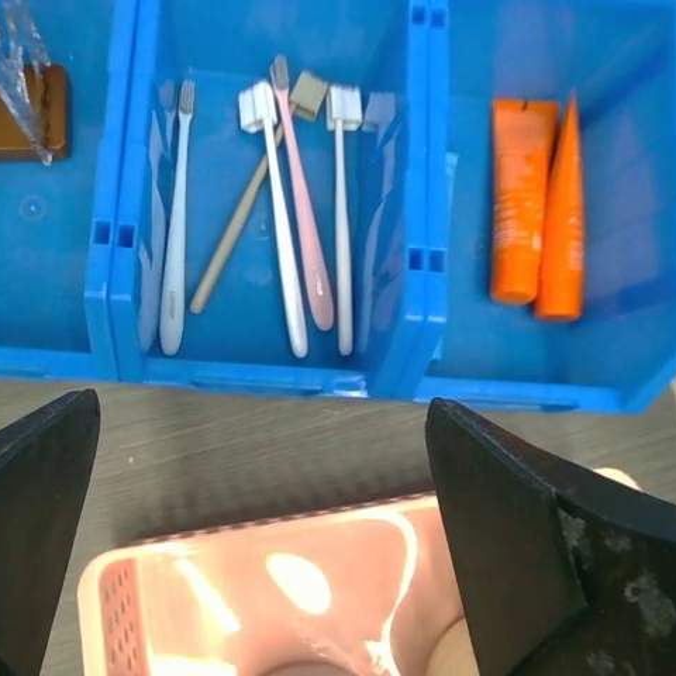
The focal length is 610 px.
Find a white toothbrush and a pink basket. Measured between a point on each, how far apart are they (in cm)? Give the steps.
White toothbrush: pixel (255, 99), depth ≈ 40.1 cm
Pink basket: pixel (247, 599), depth ≈ 37.3 cm
Difference across the image ≈ 31.8 cm
Depth difference = 40.1 - 37.3 = 2.8 cm
Distance = √(difference across the image² + depth difference²) = √(31.8² + 2.8²) = 31.9 cm
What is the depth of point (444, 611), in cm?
38.3
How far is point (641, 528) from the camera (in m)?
0.07
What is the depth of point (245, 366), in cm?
34.2
